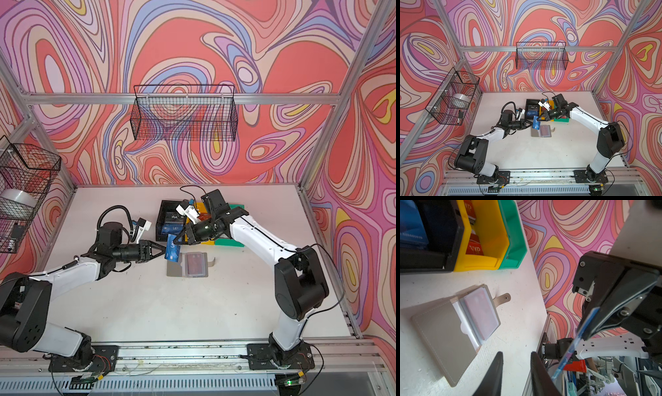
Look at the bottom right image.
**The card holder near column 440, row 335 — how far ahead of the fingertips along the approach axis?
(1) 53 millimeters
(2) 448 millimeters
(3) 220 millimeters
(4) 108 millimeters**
1

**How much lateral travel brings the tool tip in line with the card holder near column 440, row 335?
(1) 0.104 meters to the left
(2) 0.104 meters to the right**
1

